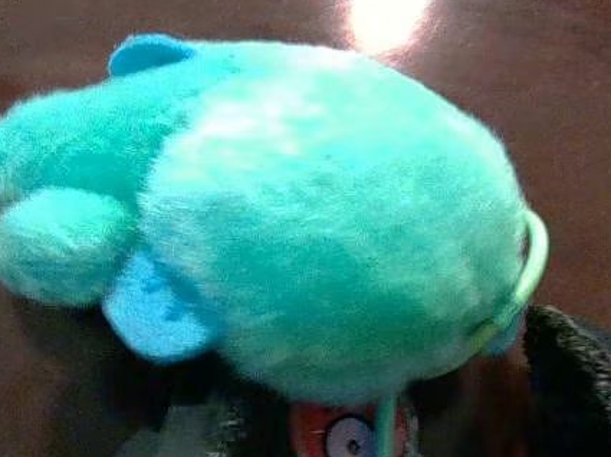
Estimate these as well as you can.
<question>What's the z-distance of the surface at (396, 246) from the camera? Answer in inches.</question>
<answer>Around 3.0in.</answer>
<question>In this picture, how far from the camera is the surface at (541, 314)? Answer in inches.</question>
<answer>Around 3.9in.</answer>
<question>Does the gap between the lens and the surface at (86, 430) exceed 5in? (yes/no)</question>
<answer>No.</answer>
